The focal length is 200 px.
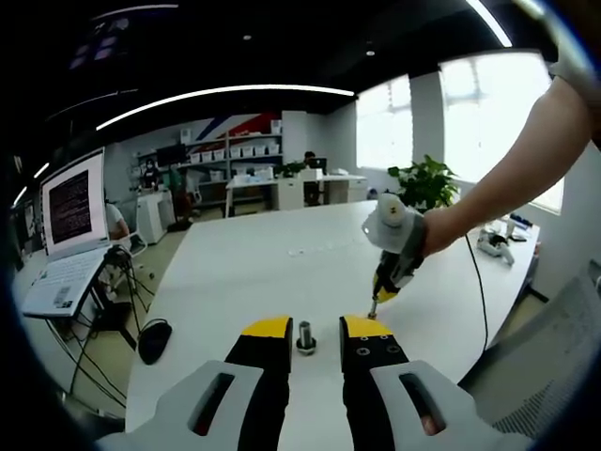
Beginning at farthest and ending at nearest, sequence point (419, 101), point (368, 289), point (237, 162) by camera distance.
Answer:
point (237, 162) → point (419, 101) → point (368, 289)

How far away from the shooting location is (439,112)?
1.906 m

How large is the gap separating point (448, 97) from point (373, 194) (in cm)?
239.8

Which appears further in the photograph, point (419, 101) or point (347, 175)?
point (347, 175)

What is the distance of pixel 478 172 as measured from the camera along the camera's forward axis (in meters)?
1.700

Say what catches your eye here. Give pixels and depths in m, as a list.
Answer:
- stud (304, 336): 0.289 m

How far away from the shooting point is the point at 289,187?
3085 millimetres

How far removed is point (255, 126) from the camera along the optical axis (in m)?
4.923

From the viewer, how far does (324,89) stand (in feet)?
11.432

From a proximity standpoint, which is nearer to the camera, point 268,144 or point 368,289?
point 368,289

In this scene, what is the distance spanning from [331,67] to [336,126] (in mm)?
2109

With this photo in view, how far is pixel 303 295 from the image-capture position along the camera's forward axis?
1.512ft

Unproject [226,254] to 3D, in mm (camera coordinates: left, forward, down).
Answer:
(313, 667, 88)

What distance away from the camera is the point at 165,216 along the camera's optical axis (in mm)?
3071

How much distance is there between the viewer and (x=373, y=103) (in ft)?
10.920

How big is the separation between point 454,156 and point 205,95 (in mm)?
5520

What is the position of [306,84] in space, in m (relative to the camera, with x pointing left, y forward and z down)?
(0.154, 3.633, -3.301)

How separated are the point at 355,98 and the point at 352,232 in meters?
4.324
